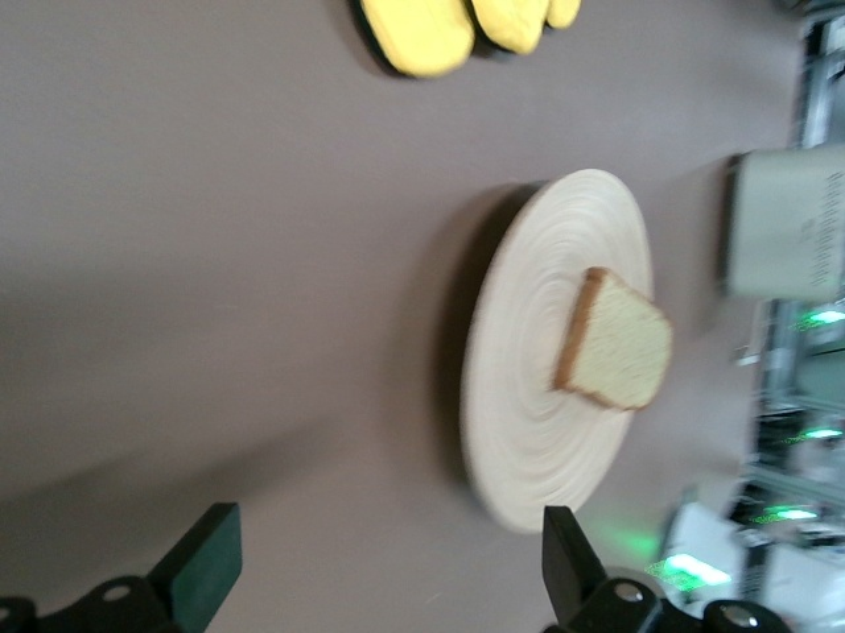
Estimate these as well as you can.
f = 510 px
fingers to the plate at column 528, row 396 how far
Report lengths in cm. Leave out the unit.
27

